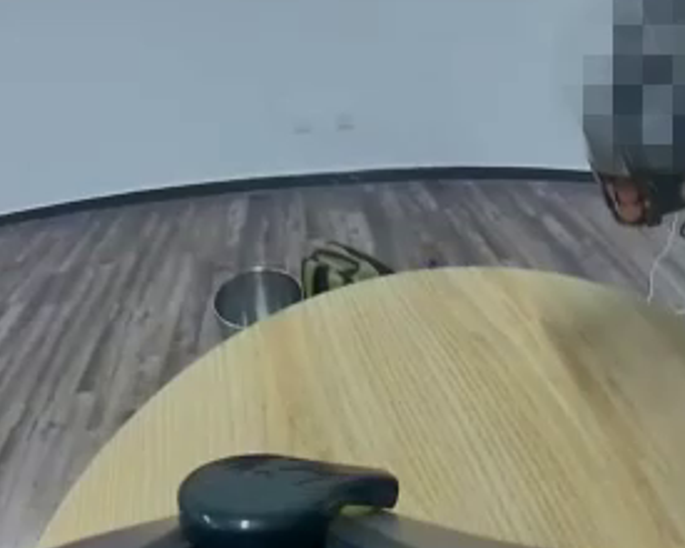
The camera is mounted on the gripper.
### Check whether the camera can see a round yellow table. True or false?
true

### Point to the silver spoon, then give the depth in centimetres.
The camera can't see the silver spoon from here.

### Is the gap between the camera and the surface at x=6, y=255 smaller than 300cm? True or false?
true

